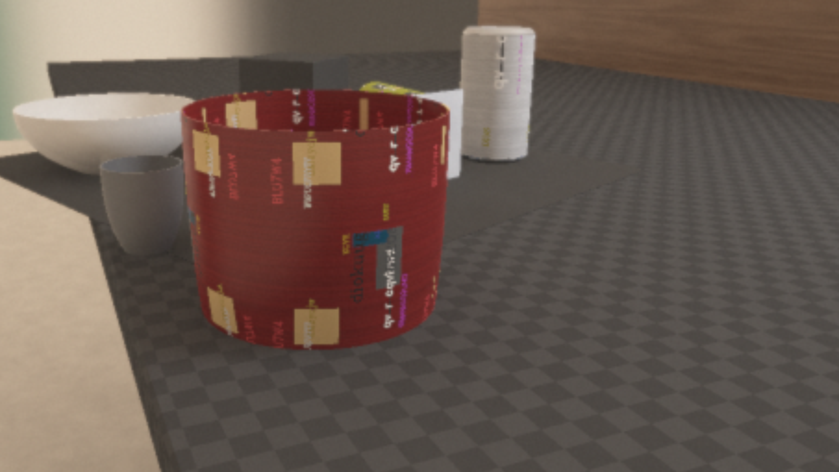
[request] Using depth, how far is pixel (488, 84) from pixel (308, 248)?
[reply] About 40 cm.
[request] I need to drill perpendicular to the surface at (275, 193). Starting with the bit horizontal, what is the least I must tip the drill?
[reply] About 1 deg.
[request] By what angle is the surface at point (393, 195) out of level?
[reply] About 89 deg.
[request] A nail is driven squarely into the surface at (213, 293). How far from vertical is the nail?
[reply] About 85 deg.
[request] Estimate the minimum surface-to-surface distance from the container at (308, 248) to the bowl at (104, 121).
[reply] About 22 cm.
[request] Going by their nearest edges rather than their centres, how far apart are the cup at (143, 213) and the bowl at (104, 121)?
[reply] About 13 cm.
